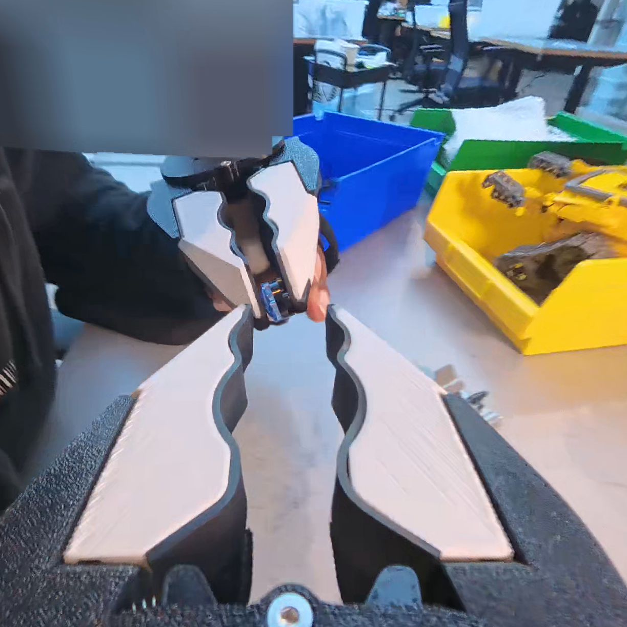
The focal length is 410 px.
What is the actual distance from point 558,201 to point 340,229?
216mm

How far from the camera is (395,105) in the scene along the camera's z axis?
4451mm

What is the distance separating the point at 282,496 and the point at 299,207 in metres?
0.176

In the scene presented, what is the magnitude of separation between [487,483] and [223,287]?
0.123 meters

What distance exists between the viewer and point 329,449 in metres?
0.284

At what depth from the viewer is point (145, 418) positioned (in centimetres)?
8.4

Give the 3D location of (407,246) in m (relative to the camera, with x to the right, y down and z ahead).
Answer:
(0.122, -0.085, 0.562)

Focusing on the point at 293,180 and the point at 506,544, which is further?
the point at 293,180

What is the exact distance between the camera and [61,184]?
0.358m

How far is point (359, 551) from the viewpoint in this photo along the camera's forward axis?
0.072 m

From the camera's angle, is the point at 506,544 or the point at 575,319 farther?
the point at 575,319

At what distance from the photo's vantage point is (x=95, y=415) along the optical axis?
0.969 ft

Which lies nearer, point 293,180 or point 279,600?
point 279,600

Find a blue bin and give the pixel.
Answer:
(367,178)

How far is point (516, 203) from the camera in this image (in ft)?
1.432

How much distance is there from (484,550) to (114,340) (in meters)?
0.370

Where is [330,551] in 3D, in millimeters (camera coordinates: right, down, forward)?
(9, 137, 226)

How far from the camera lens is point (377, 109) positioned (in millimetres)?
2497
